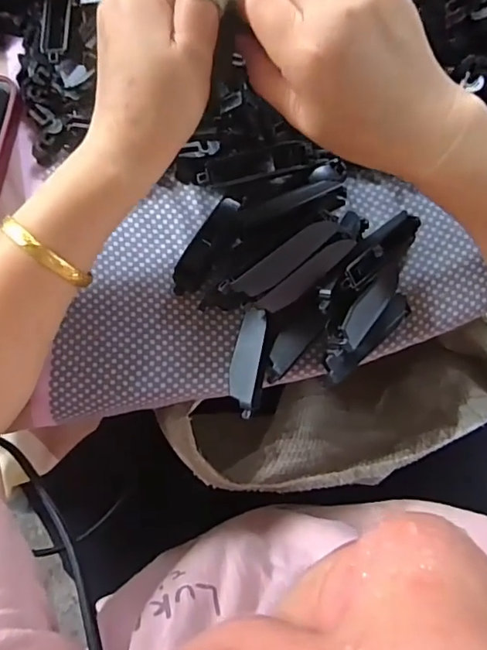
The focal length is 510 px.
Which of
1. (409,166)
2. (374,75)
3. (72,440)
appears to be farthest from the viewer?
(72,440)

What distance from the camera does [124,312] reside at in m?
0.329

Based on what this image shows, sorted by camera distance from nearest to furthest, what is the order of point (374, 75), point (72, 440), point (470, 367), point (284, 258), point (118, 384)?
point (374, 75) < point (284, 258) < point (118, 384) < point (72, 440) < point (470, 367)

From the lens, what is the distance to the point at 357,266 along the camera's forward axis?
312 mm

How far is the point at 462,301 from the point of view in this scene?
0.333m

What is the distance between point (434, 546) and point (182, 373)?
0.825ft

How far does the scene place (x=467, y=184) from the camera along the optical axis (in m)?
0.251

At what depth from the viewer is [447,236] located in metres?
0.337

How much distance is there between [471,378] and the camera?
591mm

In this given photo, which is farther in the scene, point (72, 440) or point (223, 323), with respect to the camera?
point (72, 440)

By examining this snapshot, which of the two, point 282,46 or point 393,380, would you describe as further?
point 393,380

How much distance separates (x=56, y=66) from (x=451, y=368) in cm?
52.2

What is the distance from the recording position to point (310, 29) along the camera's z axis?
0.219m

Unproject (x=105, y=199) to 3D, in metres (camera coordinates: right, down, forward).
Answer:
(-0.070, -0.063, 0.258)

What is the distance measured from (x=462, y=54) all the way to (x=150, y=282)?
9.44 inches

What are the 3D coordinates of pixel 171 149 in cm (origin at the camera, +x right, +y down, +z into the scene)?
(-3.6, -8.7, 25.5)

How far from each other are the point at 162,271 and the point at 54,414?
11.6 cm

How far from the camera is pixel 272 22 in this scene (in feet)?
0.748

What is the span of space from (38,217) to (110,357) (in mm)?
103

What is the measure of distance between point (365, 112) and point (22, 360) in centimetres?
22.1

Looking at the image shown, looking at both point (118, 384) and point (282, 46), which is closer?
point (282, 46)

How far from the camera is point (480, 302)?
334 mm

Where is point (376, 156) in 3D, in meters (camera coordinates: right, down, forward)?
(0.065, -0.082, 0.249)
